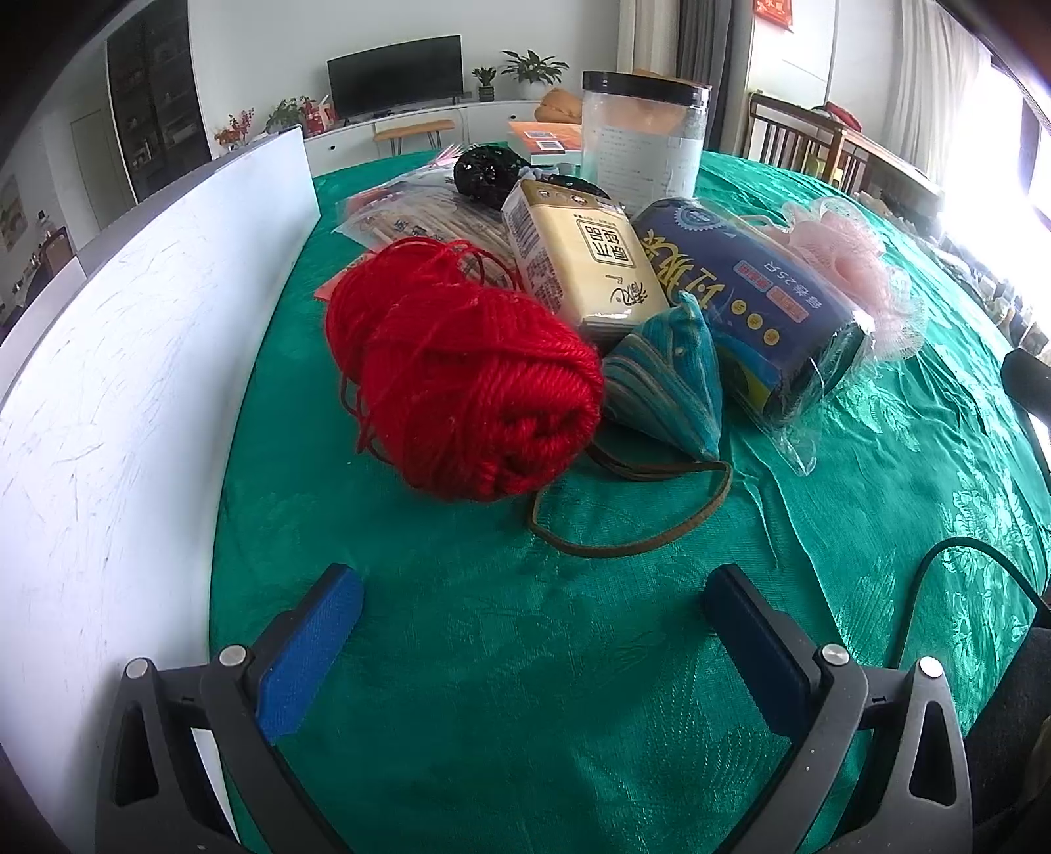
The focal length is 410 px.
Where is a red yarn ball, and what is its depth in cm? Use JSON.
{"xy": [479, 393], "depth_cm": 9.0}
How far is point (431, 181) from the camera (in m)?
0.240
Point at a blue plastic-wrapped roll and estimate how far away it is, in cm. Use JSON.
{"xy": [786, 333], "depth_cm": 12.1}
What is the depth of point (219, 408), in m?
0.142
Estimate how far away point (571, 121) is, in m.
1.529
